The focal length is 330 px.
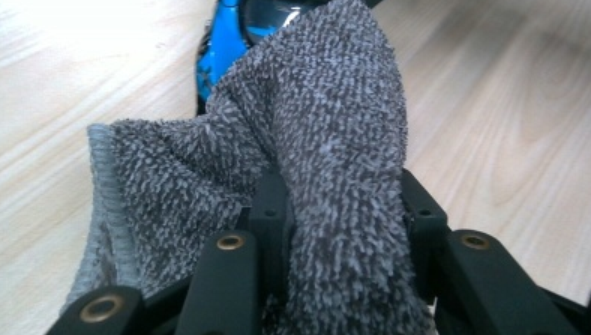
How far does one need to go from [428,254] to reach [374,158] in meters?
0.03

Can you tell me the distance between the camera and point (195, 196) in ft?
0.32

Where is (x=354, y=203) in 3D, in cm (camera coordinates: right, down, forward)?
(1.3, 0.8, 7.1)

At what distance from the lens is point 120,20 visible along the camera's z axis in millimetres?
161

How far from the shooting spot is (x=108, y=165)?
0.10 metres

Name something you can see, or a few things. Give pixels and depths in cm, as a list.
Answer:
- grey terry cloth [323,125]: 8.2 cm

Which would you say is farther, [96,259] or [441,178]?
[441,178]

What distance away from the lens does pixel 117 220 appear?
9.4 cm

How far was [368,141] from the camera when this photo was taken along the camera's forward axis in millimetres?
80

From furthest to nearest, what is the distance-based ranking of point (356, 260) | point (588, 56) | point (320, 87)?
point (588, 56)
point (320, 87)
point (356, 260)

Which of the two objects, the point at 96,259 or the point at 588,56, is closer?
the point at 96,259

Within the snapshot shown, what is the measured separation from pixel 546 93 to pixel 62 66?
24.4cm

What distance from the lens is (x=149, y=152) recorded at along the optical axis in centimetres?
9.9

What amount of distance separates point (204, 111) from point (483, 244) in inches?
3.56

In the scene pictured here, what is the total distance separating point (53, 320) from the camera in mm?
101

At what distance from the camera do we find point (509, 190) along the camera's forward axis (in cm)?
14.3

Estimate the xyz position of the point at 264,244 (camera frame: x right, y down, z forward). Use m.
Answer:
(-0.007, 0.017, 0.073)

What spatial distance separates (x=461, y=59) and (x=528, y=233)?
100mm
